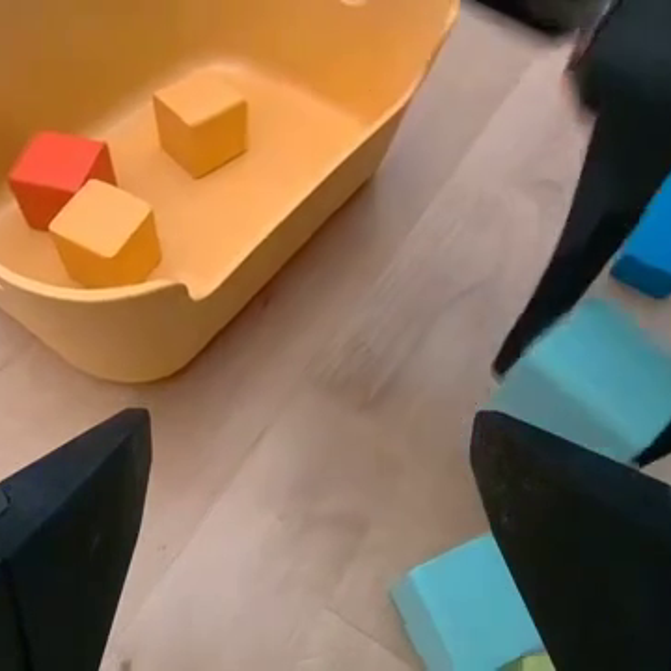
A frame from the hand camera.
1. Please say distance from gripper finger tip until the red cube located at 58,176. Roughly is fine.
I'd put it at 7 inches.
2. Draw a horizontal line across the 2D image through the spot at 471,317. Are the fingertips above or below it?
The fingertips appear below the spot at 471,317 in the 2D image.
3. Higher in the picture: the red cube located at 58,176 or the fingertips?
In the picture, the red cube located at 58,176 appears higher than the fingertips.
